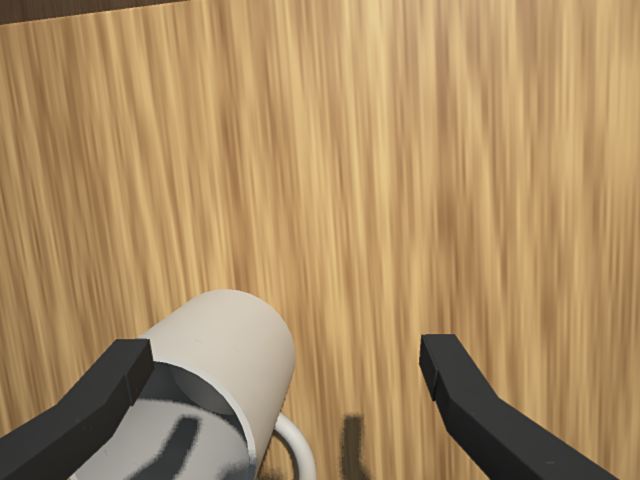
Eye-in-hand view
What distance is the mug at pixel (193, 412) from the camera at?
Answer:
about 268 millimetres
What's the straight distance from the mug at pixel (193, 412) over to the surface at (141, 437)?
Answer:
about 44 millimetres
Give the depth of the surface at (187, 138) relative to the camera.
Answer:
about 254 millimetres
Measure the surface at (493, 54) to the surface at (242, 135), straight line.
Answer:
about 147 millimetres
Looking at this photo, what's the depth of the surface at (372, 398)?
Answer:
about 267 millimetres
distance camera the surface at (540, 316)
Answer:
about 248 millimetres
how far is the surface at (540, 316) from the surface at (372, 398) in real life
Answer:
about 113 millimetres
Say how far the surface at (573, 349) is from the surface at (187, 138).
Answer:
about 262 millimetres
